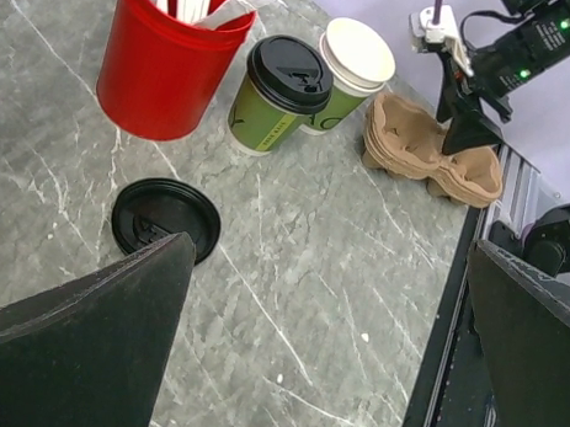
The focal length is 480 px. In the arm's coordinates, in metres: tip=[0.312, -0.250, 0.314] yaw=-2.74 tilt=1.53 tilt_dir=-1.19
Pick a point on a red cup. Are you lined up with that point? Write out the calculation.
Red cup: at (164, 64)
Spot straight below the gripper: (139, 420)
Gap right in the picture ~ -0.066 m (as if seen from straight overhead; perspective puts the point's pixel right of the landing spot)
Gap up in the picture ~ 0.248 m
Picture right, in the arm's axes = (cos(yaw), sin(yaw)) = (cos(-2.74), sin(-2.74)) = (-0.920, -0.391)
Picture up, in the arm's axes = (-sin(yaw), cos(yaw)) = (0.391, -0.920)
Move = gap right * picture right + gap up * picture up = -0.066 * (-0.920, -0.391) + 0.248 * (0.391, -0.920) = (0.158, -0.202) m
New position = tip + move = (0.312, -0.250) + (0.158, -0.202) = (0.470, -0.452) m
Length of the move = sqrt(0.158**2 + (-0.202)**2) = 0.256 m
Lined up (within 0.02 m)? 0.256 >= 0.02, so no
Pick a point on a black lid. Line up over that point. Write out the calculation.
Black lid: at (155, 207)
Spot straight below the gripper: (139, 420)
Gap right in the picture ~ -0.034 m (as if seen from straight overhead; perspective puts the point's pixel right of the landing spot)
Gap up in the picture ~ 0.170 m
Picture right, in the arm's axes = (cos(yaw), sin(yaw)) = (cos(-2.74), sin(-2.74)) = (-0.920, -0.391)
Picture up, in the arm's axes = (-sin(yaw), cos(yaw)) = (0.391, -0.920)
Move = gap right * picture right + gap up * picture up = -0.034 * (-0.920, -0.391) + 0.170 * (0.391, -0.920) = (0.098, -0.143) m
New position = tip + move = (0.312, -0.250) + (0.098, -0.143) = (0.410, -0.393) m
Length of the move = sqrt(0.098**2 + (-0.143)**2) = 0.173 m
Already lined up (within 0.02 m)? 0.173 >= 0.02, so no
